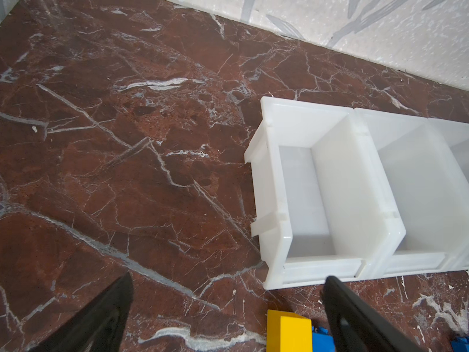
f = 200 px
Q: For the yellow brick seen at (289, 328) to switch to the other side of the gripper, must it move right or left in the camera's view?
A: left
Q: If you push the blue lego seen at (318, 335) sideways from its left side, as seen from the camera, does it move toward the gripper or away from the gripper?
A: away from the gripper
Q: Using clock directions with 12 straight ahead, is the blue lego seen at (318, 335) nearer 3 o'clock or 9 o'clock for someone in front of the camera facing it?
A: 9 o'clock
